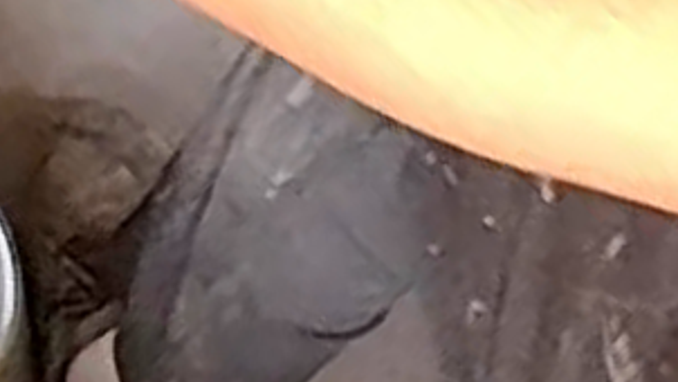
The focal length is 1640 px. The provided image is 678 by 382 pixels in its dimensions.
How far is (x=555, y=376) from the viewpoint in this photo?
50.3cm

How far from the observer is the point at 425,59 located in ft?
1.222

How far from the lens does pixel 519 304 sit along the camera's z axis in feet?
1.691

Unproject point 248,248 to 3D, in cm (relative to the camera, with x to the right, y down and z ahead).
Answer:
(-3.7, 2.3, 66.2)

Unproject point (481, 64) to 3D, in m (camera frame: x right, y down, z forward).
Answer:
(0.031, -0.028, 0.369)

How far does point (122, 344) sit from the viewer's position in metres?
0.763

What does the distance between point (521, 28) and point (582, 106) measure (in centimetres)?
2.2

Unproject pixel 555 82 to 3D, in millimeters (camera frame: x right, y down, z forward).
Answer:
(47, -24, 366)

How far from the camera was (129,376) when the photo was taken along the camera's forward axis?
2.499ft

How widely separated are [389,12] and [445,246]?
0.708 ft

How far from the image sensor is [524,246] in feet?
1.704

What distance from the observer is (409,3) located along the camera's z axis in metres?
0.366

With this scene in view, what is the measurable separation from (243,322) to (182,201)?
6.7 centimetres

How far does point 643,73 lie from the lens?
0.360 m

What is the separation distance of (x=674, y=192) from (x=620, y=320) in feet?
0.408

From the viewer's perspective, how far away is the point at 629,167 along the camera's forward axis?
0.377 meters
